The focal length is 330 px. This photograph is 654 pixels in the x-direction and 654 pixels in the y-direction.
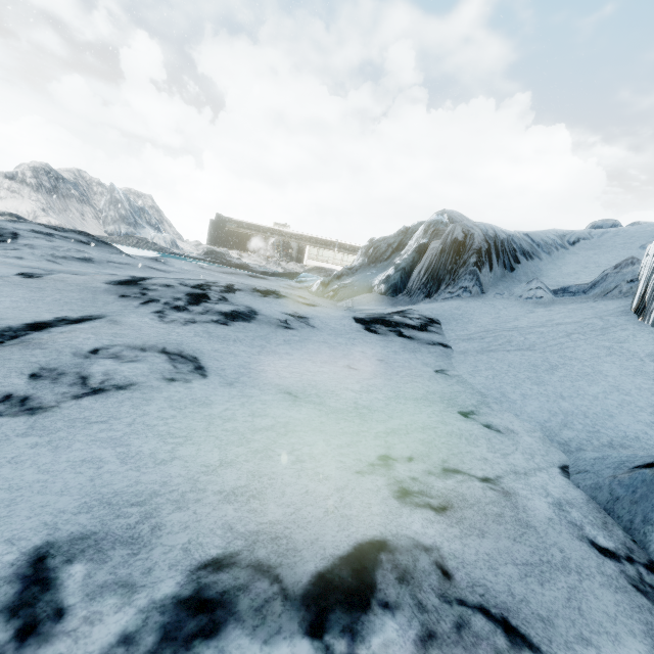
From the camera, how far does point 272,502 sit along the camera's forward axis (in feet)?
4.42

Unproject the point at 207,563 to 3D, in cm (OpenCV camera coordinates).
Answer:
(-37, 74, 102)

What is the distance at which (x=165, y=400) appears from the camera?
202cm

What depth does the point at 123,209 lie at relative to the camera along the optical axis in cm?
3253

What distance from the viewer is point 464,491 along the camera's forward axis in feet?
5.35

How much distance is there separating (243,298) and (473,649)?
503 cm

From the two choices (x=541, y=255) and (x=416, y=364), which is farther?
(x=541, y=255)

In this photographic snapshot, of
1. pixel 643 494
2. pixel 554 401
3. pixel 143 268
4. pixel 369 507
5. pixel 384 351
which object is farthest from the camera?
pixel 143 268

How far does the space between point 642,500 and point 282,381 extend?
2.30 m

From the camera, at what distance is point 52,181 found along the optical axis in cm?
2783

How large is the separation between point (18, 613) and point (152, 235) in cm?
3589

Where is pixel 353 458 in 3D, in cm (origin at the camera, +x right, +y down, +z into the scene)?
(14, 72, 180)

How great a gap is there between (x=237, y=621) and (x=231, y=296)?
4.80 meters

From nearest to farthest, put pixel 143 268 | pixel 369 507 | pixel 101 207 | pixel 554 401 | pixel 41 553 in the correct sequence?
1. pixel 41 553
2. pixel 369 507
3. pixel 554 401
4. pixel 143 268
5. pixel 101 207

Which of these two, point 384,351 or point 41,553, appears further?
point 384,351

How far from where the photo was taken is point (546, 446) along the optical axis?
237cm

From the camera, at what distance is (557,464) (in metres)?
2.13

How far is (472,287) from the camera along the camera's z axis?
8352 mm

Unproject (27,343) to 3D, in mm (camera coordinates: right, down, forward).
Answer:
(-2171, 122, 2367)

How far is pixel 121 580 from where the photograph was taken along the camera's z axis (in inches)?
36.8

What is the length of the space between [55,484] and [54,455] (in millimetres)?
204

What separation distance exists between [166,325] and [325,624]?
320 cm

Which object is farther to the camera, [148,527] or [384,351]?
[384,351]
